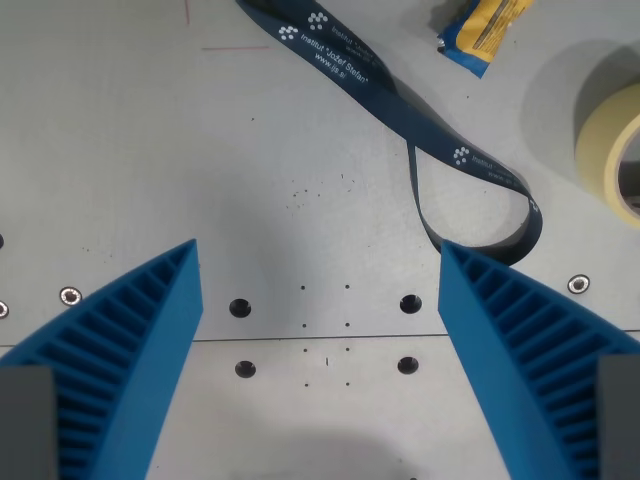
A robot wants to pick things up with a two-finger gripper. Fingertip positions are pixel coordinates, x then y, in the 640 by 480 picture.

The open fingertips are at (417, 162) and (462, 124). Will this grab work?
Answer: Yes

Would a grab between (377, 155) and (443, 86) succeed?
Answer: Yes

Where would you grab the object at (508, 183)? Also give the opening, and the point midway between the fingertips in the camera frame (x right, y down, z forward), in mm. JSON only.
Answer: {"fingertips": [[421, 168], [472, 125]], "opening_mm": 47, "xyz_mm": [91, -73, 446]}

